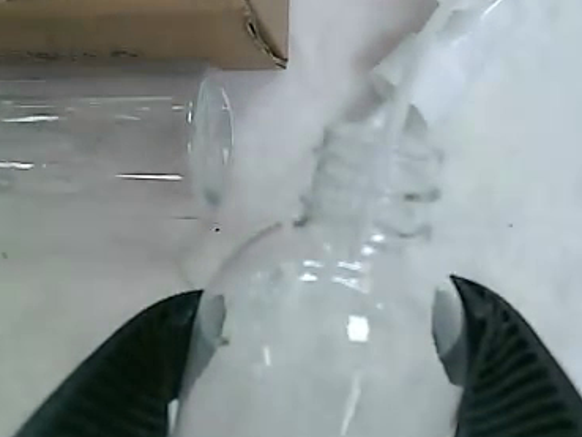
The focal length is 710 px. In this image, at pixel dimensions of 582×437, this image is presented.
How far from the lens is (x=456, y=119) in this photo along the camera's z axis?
199 mm

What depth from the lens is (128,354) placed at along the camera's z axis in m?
0.108

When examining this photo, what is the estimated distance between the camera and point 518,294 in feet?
0.639

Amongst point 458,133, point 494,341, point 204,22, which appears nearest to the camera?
point 494,341

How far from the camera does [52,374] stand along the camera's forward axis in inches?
8.52

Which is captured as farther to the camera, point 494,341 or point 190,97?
point 190,97

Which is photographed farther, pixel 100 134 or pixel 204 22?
pixel 100 134

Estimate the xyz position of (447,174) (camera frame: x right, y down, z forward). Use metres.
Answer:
(0.044, -0.013, 0.199)

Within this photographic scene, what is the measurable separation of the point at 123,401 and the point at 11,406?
5.34 inches

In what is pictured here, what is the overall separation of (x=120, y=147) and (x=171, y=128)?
17 mm

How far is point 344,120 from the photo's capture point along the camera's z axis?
0.204m

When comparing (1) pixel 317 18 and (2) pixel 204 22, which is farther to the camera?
(1) pixel 317 18

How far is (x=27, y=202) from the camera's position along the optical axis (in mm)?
220

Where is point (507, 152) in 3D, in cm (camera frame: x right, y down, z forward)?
(6.1, -1.9, 19.7)

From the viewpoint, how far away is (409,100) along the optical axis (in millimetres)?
188

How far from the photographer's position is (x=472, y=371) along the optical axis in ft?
0.348

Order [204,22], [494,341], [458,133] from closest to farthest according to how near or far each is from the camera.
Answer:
[494,341] < [204,22] < [458,133]

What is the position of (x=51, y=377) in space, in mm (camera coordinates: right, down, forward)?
(-70, 46, 217)

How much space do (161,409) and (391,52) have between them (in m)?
0.125

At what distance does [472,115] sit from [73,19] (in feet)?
0.355

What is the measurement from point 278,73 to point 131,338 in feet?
0.382

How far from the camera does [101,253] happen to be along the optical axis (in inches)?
8.49

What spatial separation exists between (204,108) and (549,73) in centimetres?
9.9
